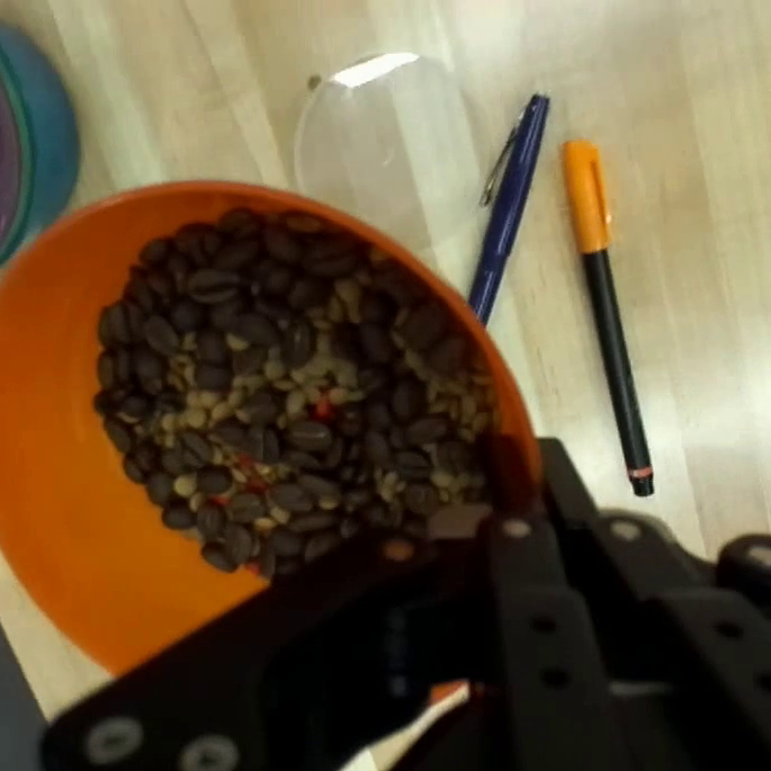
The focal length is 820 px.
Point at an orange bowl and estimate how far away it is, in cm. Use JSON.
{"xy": [120, 581], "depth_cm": 19.8}
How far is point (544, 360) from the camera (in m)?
0.341
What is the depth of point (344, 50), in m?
0.321
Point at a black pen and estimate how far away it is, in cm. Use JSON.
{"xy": [578, 152], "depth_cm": 30.4}
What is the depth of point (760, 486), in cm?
33.4
